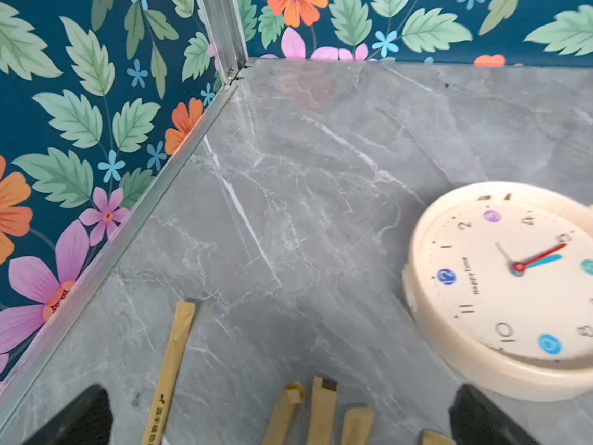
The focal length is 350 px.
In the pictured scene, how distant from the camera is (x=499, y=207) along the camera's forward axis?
24.9 centimetres

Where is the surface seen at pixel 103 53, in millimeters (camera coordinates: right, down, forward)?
(-195, -160, 340)

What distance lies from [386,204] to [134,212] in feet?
0.886

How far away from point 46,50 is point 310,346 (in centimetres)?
31.7

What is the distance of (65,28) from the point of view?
0.988 ft

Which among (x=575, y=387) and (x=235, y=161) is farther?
(x=235, y=161)

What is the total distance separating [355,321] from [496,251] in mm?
101

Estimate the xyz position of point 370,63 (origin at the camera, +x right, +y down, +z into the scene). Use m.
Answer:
(0.095, -0.194, 0.446)

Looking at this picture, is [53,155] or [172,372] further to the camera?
[53,155]

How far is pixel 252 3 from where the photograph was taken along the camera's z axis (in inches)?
18.46

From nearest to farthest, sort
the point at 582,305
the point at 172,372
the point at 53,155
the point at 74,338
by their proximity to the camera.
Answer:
the point at 582,305 → the point at 172,372 → the point at 74,338 → the point at 53,155

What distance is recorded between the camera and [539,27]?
1.248ft

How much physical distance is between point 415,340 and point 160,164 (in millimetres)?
349

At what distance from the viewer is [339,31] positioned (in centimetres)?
45.3

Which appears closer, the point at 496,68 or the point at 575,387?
the point at 575,387

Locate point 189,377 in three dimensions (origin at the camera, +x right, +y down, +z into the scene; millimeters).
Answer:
(-72, 96, 237)

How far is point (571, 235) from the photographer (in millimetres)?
230

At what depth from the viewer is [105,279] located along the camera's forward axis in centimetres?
30.3

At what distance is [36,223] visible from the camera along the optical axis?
0.308m

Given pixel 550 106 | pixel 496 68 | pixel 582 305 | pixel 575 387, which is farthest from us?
pixel 496 68

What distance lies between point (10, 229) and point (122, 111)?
0.504 feet

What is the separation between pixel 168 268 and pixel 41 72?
0.632ft

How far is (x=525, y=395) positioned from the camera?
7.69 inches
